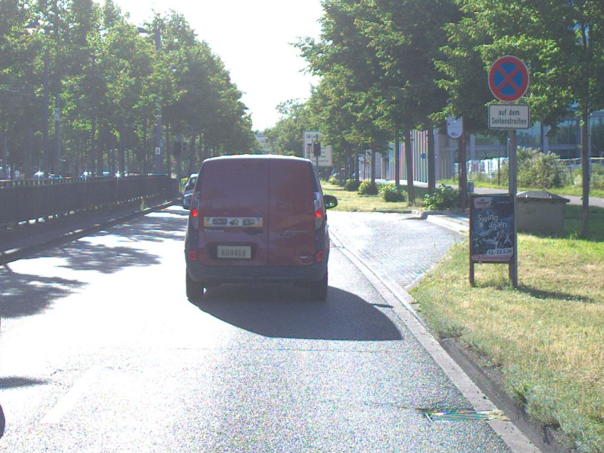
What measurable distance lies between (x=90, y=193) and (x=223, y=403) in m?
32.4

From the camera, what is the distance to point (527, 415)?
35.3ft

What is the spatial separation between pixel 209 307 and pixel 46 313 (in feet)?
6.65

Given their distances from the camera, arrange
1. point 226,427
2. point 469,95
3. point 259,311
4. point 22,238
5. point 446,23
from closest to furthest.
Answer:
point 226,427
point 259,311
point 22,238
point 469,95
point 446,23

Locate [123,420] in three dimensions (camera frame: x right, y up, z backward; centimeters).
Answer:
(-115, -124, -1072)

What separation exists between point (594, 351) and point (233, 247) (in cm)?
730

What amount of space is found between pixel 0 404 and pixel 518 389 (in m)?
3.45

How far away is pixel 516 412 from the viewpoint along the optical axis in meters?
11.2

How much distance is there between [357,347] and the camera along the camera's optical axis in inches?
602

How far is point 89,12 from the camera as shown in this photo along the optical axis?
44.1 meters

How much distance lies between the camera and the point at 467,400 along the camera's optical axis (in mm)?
11822

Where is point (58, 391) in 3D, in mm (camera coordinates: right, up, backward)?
(-1736, -1169, -11865)

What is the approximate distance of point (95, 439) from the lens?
393 inches

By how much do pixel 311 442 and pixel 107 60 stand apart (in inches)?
1705

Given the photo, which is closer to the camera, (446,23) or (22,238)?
(22,238)

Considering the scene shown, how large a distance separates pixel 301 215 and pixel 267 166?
683 mm

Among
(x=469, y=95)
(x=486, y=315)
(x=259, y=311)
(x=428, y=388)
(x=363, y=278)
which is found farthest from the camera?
(x=469, y=95)

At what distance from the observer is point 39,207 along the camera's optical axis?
34.6 metres

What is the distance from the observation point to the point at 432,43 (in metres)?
52.3

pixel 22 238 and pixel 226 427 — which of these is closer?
pixel 226 427

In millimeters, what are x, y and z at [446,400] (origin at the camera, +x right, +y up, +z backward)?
(1016, -1213, -11727)

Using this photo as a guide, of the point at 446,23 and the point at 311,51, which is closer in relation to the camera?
the point at 446,23

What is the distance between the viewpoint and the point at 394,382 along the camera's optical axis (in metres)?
12.7
